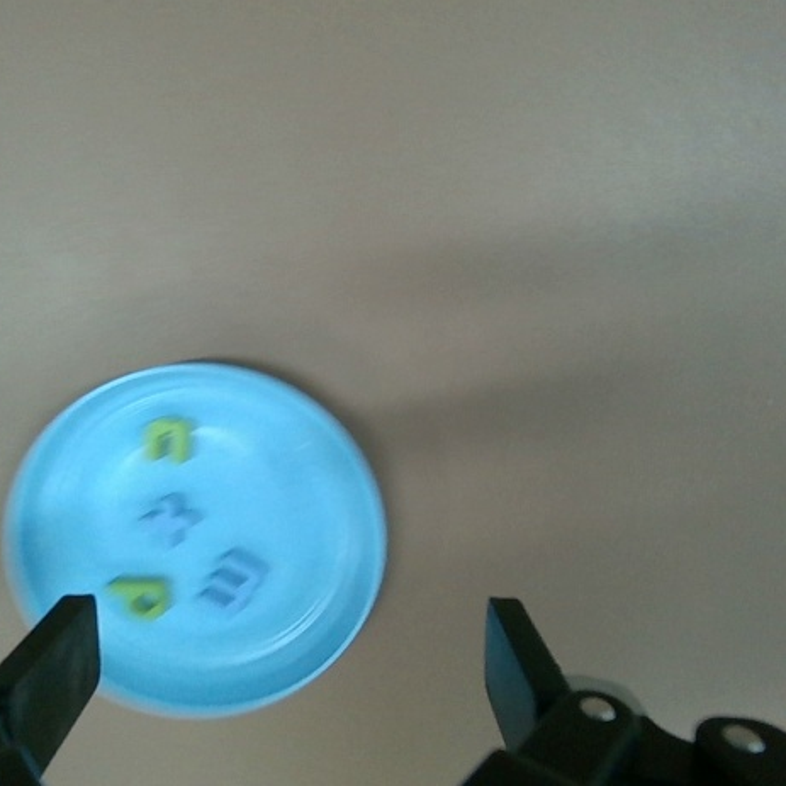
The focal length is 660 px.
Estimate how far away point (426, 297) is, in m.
0.36
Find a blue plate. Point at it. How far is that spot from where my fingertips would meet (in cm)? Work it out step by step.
Where the fingertips would meet: at (291, 634), depth ~ 16.4 cm
Blue plate: at (197, 496), depth ~ 36.7 cm
Forward = object depth - fingertip depth = 36.7 - 16.4 = 20.3 cm
Right of the fingertips ~ -6.5 cm
Down from the fingertips ~ -0.1 cm
Total distance = sqrt(forward**2 + right**2 + down**2) = sqrt(20.3**2 + (-6.5)**2 + (-0.1)**2) = 21.3 cm
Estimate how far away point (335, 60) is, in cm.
33.6
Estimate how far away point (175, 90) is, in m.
0.34
